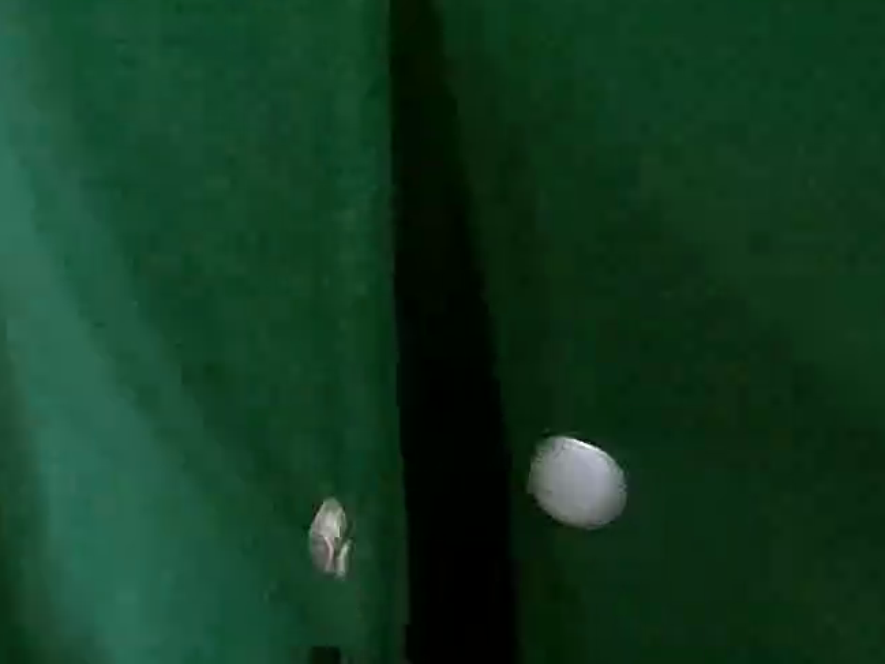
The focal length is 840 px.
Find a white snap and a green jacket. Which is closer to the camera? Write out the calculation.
White snap: at (577, 479), depth: about 11.5 cm
Green jacket: at (857, 244), depth: about 9.4 cm
Comparison: 9.4 < 11.5
Closer to the camera: green jacket
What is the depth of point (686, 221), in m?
0.10
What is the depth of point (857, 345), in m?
0.10
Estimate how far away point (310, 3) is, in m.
0.12
